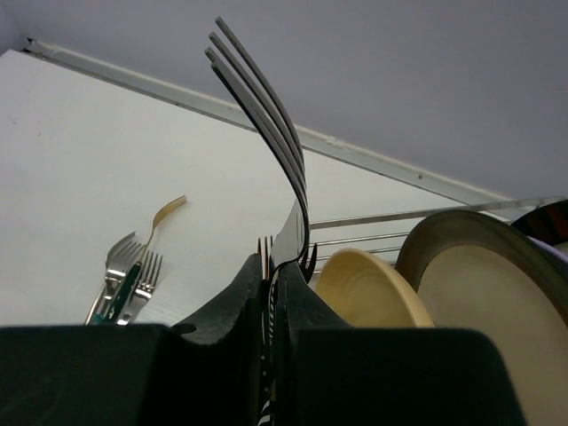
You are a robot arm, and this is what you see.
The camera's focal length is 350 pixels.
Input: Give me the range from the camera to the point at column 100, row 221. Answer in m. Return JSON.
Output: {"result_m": 0.469}
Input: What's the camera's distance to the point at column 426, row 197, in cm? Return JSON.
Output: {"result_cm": 50.0}
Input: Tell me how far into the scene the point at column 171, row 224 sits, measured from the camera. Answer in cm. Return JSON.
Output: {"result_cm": 46.9}
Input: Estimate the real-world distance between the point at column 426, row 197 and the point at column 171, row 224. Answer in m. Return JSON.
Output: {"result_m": 0.357}
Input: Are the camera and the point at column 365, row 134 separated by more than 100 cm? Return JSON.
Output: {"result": false}
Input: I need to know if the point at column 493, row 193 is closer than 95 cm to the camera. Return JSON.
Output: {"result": true}
